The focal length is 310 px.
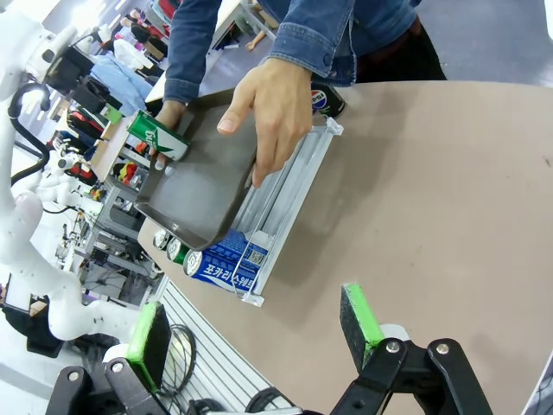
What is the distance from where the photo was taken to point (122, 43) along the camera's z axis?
3396mm

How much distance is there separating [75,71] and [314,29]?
1.327 ft

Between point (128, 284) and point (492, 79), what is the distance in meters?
3.65

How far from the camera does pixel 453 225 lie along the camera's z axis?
383 millimetres

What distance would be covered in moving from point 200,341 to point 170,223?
449 millimetres

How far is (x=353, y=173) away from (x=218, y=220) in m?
0.25

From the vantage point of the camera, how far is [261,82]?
1.224 ft

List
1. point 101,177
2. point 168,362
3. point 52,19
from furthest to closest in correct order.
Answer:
point 52,19, point 101,177, point 168,362

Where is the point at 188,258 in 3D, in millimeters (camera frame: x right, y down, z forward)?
(-149, 70, 508)

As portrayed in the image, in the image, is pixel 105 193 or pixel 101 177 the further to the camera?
pixel 105 193

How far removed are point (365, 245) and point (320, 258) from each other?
82mm

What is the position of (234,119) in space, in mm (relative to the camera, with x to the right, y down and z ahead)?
(-55, -122, 379)

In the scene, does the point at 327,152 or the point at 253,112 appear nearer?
the point at 253,112

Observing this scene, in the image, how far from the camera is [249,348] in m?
0.53

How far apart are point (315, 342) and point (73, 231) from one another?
3161 millimetres

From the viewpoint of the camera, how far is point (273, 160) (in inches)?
15.91

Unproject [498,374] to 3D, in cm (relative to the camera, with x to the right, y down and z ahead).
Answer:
(25.2, 18.1, 26.4)

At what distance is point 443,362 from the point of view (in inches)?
3.36

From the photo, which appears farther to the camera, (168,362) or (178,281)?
(168,362)

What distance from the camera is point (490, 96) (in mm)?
402

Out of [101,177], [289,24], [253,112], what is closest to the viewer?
[289,24]

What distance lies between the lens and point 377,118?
0.55 metres

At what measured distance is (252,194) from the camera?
0.70 meters
